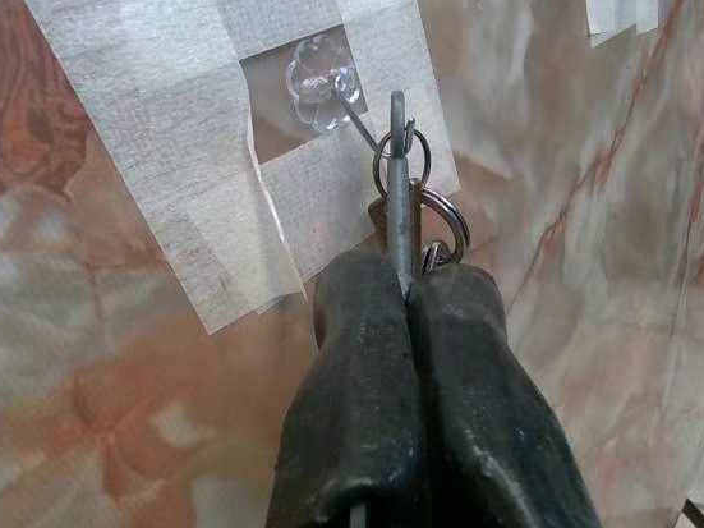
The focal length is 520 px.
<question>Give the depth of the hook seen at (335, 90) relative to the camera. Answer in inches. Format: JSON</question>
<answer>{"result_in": 4.9}</answer>
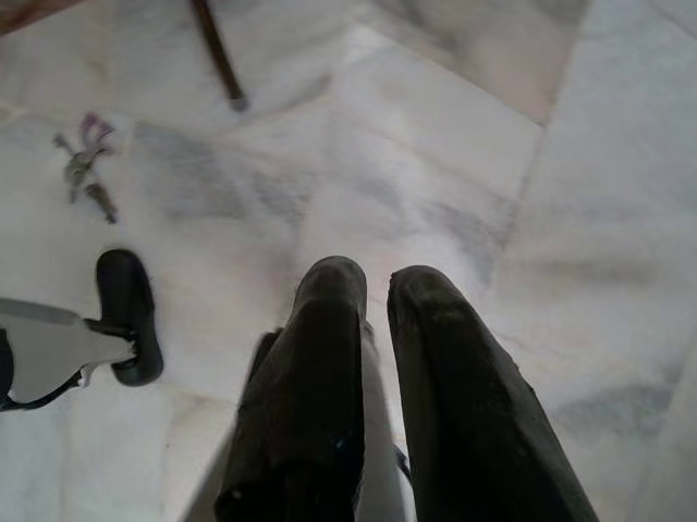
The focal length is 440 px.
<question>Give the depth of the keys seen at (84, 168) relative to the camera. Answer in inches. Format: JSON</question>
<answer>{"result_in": 24.2}</answer>
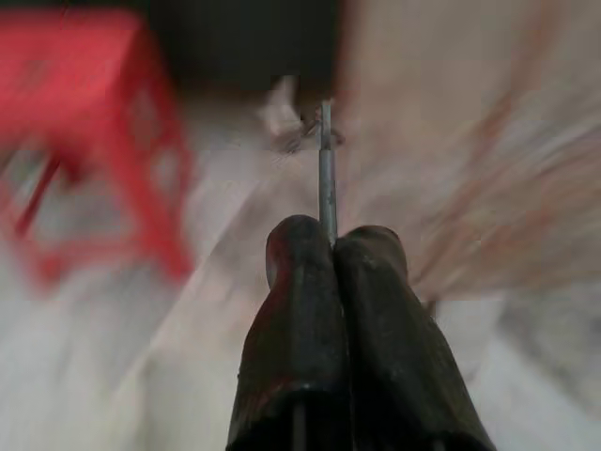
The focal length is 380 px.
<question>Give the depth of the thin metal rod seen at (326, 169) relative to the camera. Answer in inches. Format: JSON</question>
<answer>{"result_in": 4.7}</answer>
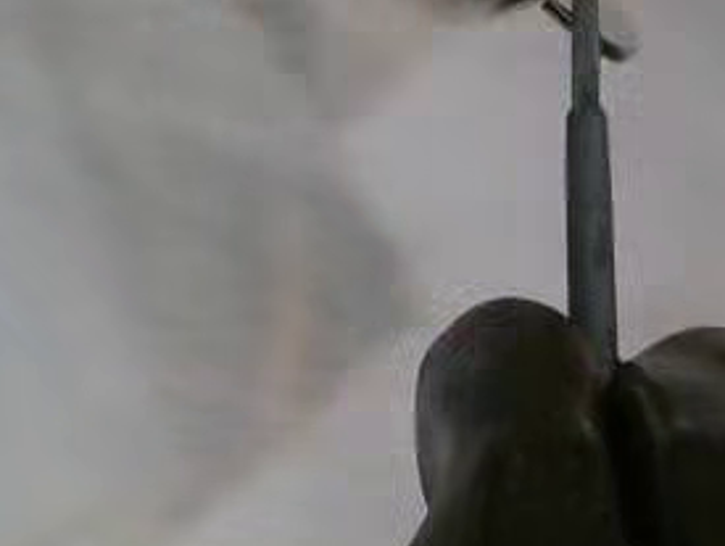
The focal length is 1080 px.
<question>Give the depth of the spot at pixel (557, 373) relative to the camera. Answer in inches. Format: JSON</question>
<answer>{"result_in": 3.2}</answer>
